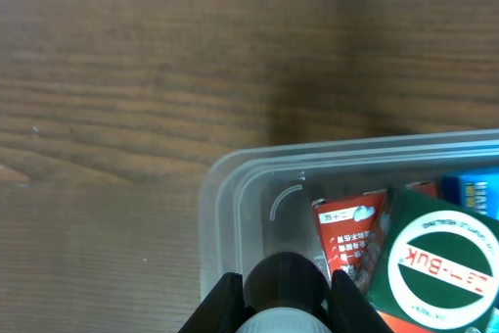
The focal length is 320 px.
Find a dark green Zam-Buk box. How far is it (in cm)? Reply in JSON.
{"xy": [448, 249], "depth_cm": 14.8}
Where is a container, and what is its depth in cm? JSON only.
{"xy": [264, 182], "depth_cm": 21.6}
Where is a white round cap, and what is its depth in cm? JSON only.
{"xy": [281, 329], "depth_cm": 6.7}
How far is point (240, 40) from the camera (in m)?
0.221
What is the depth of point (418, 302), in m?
0.148
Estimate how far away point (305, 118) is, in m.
0.218
